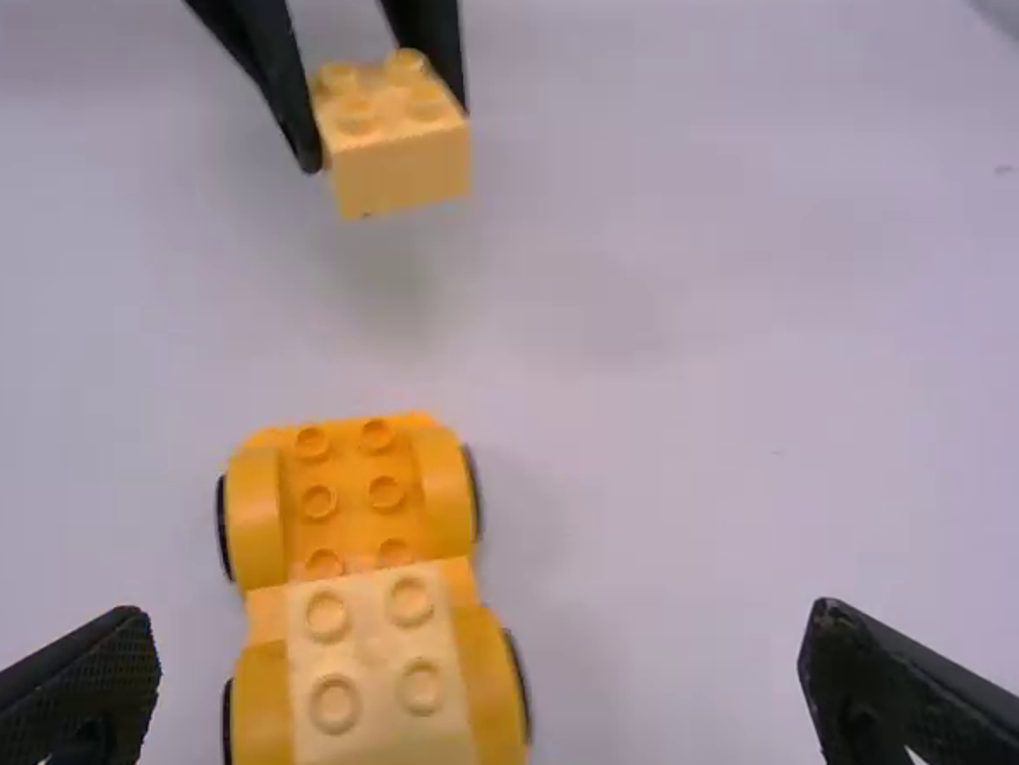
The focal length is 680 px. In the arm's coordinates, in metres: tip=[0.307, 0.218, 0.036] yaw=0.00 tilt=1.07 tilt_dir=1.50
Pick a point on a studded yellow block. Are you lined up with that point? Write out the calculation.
Studded yellow block: at (391, 122)
Where the gripper would land if lowered vertically: (452, 695)
Gap right in the image: about -0.019 m
Gap up in the image: about 0.106 m
Image right, in the arm's axes = (cos(yaw), sin(yaw)) = (cos(0.00), sin(0.00)) = (1.000, 0.000)
Image up, in the arm's axes = (-sin(yaw), cos(yaw)) = (0.000, 1.000)
Move = gap right * image right + gap up * image up = -0.019 * (1.000, 0.000) + 0.106 * (0.000, 1.000) = (-0.019, 0.106) m
Target = tip + move = (0.307, 0.218) + (-0.019, 0.106) = (0.288, 0.324) m
Distance to move = sqrt((-0.019)^2 + 0.106^2) = 0.108 m
Lined up (within 0.02 m)? 0.108 >= 0.02, so no
